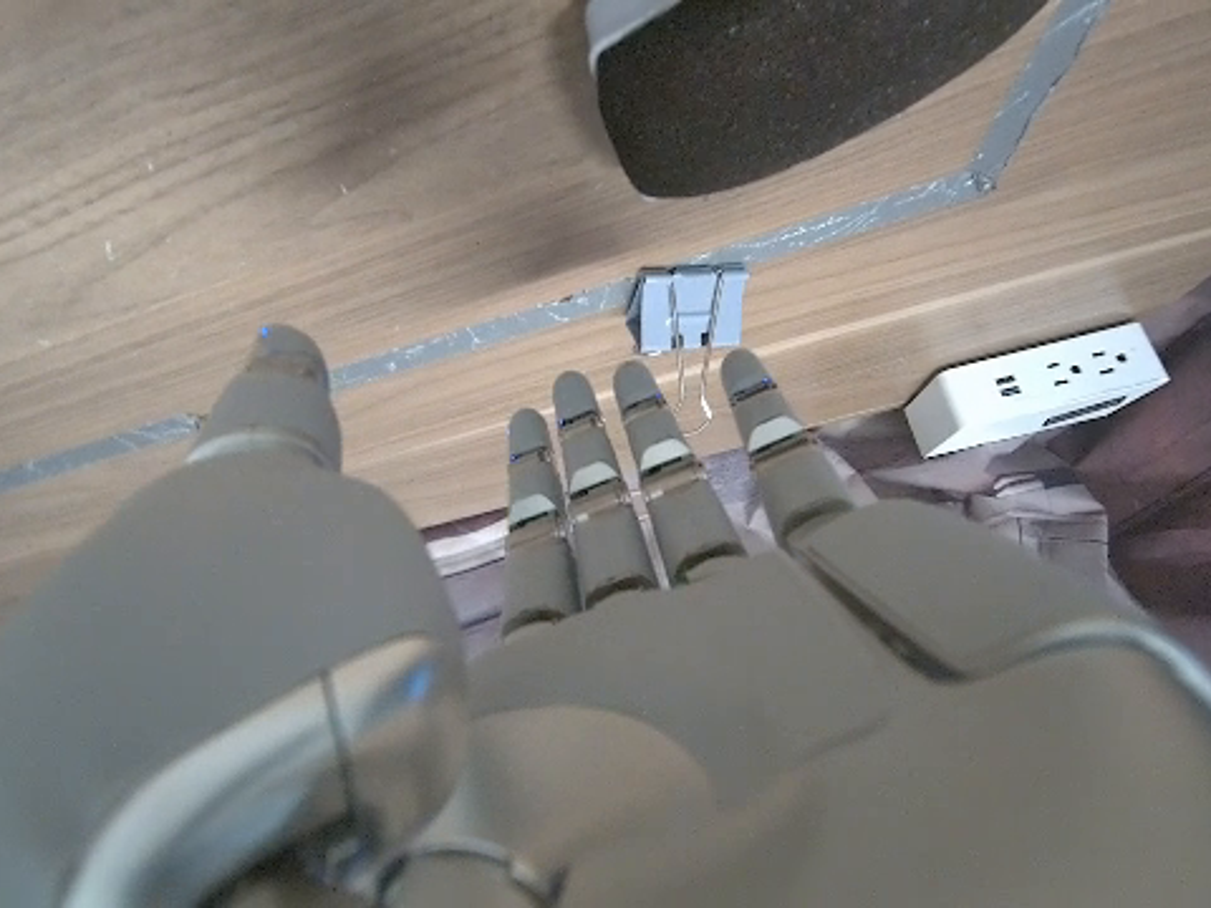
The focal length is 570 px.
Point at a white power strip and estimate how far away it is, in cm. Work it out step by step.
Location: (1035, 389)
Edge pixels: (1025, 348), (1044, 426)
Apparent size = √((1044 − 1025)² + (426 − 348)²) = 80 px
Real size ≈ 5.6 cm
Depth = focal length × real size ÷ apparent size = 570 × 5.6 ÷ 80 = 39.9 cm
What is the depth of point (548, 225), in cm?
21.4
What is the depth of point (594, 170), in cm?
19.5
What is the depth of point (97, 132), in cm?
15.3
